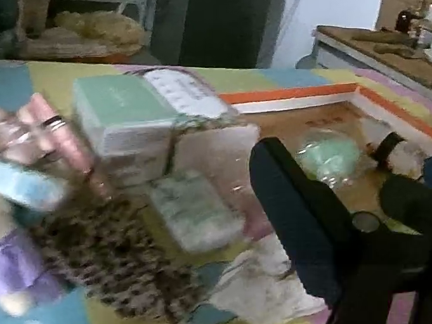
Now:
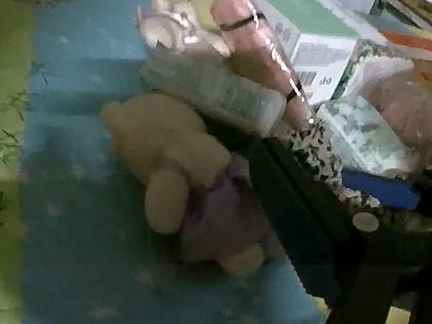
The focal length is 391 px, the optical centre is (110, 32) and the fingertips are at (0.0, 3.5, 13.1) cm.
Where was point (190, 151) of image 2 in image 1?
out of view
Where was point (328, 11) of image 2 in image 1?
[158, 95]
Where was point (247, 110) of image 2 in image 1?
[34, 195]
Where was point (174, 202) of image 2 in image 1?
out of view
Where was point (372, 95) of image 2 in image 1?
[201, 166]
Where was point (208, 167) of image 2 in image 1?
out of view
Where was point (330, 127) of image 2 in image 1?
[145, 201]
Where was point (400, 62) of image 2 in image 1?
[233, 130]
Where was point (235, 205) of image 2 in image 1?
[3, 264]
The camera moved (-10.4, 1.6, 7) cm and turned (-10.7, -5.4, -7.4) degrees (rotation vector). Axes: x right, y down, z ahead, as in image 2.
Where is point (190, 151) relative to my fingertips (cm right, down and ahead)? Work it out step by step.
Same point in image 1: out of view, so can't triangulate
Depth ≈ 16.2 cm
Right of the camera ≈ 3.5 cm
Down from the camera ≈ 5.2 cm
Offset = (right, down, depth) − fingertips = (3.5, 5.2, 16.2) − (0.0, 3.5, 13.1) = (3.5, 1.7, 3.1) cm
If I closed now, would that point be between the fingertips? no
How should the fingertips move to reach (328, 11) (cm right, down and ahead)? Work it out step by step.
Same point in image 1: (158, 95)
Lens distortion: too large to triangulate
Depth ≈ 27.0 cm
Right of the camera ≈ 17.0 cm
Down from the camera ≈ -1.7 cm
Offset = (right, down, depth) − fingertips = (17.0, -1.7, 27.0) − (0.0, 3.5, 13.1) = (17.0, -5.2, 13.9) cm
If I closed now, would that point be between the fingertips? no
